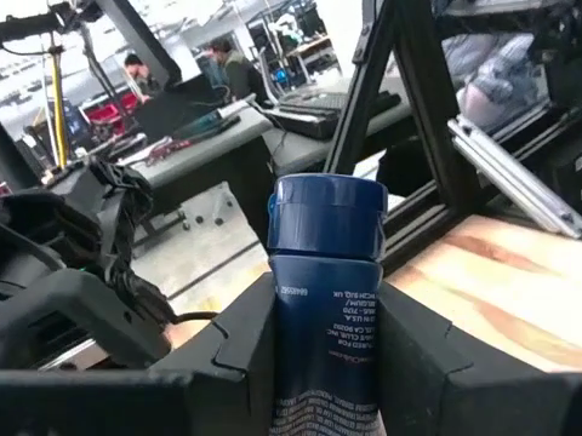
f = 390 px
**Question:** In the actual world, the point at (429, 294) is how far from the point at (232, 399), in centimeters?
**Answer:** 32.4 centimetres

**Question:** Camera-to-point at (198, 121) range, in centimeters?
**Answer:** 83.2 centimetres

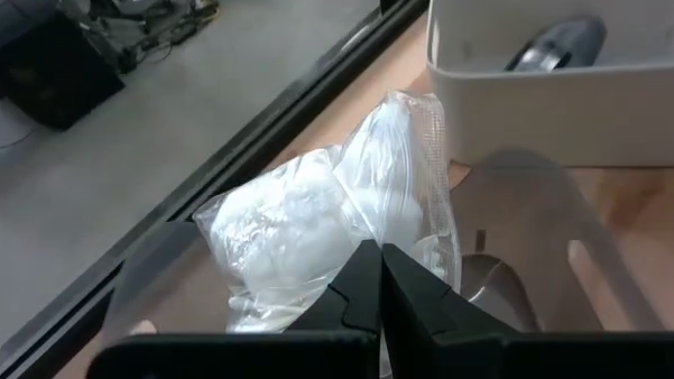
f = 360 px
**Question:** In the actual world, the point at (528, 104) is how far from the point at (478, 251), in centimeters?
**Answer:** 8.8 centimetres

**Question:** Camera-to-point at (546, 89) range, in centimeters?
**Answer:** 18.2 centimetres

